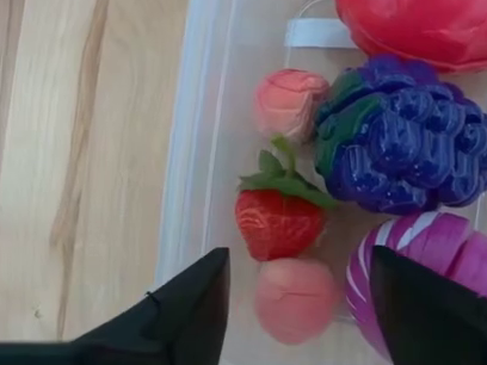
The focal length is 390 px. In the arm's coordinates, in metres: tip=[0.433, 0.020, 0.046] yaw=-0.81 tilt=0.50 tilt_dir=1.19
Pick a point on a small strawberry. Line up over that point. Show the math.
Small strawberry: pixel (282, 204)
Going straight down, the gripper lands at: (307, 256)
Gap right in the picture ≈ -0.007 m
Gap up in the picture ≈ 0.017 m
Picture right, in the arm's axes = (cos(yaw), sin(yaw)) = (cos(-0.81), sin(-0.81)) = (0.689, -0.724)
Picture up, in the arm's axes = (-sin(yaw), cos(yaw)) = (0.724, 0.689)
Move = gap right × picture right + gap up × picture up = -0.007 × (0.689, -0.724) + 0.017 × (0.724, 0.689) = (0.007, 0.017) m
New position = tip + move = (0.433, 0.020) + (0.007, 0.017) = (0.440, 0.037) m
Length of the move = √(0.007² + 0.017²) = 0.018 m
Lined up to begin with (within 0.02 m)? 0.018 < 0.02, so yes
